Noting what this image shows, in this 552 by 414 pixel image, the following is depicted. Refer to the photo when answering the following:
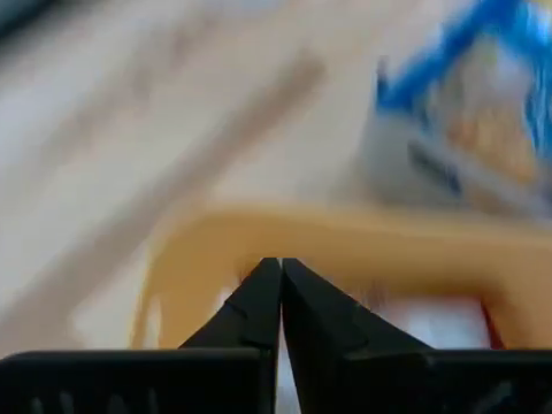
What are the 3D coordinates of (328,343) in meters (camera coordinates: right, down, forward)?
(0.009, 0.024, 0.065)

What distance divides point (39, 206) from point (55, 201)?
1.2 centimetres

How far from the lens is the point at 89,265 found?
0.816 feet

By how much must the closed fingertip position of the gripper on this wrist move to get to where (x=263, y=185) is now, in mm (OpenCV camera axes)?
(-11, -37, 185)

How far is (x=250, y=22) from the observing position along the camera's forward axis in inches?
14.07

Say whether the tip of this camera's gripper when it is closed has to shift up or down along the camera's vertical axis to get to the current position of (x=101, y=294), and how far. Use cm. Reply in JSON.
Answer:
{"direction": "down", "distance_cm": 3.9}

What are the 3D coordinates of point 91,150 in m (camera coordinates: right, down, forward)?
(-0.151, -0.047, 0.292)

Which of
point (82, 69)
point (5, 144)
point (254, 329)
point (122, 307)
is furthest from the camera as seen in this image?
point (82, 69)

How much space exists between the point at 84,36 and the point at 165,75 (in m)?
0.10

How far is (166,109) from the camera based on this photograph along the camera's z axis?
0.32 meters

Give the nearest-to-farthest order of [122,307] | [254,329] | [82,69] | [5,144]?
[254,329]
[122,307]
[5,144]
[82,69]

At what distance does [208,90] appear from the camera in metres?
0.34

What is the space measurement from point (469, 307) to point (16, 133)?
35.2cm

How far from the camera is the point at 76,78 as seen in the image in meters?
0.33

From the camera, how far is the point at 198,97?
33.0 centimetres

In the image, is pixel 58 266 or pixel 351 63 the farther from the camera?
pixel 351 63

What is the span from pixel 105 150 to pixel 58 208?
6.1 cm

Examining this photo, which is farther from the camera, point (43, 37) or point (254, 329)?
point (43, 37)

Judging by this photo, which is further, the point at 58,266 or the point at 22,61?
the point at 22,61

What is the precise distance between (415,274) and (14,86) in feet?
1.18

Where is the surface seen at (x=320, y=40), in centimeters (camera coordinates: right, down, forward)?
(4.1, -15.7, 35.7)

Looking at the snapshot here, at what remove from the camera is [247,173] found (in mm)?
298

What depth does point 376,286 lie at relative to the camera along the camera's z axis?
0.713 feet

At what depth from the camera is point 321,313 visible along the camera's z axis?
7.1 cm

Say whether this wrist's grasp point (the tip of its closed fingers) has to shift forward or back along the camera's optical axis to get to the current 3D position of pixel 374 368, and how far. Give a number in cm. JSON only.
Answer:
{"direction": "back", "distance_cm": 6.1}

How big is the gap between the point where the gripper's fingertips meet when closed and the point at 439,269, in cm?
13.0

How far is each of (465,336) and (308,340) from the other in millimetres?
164
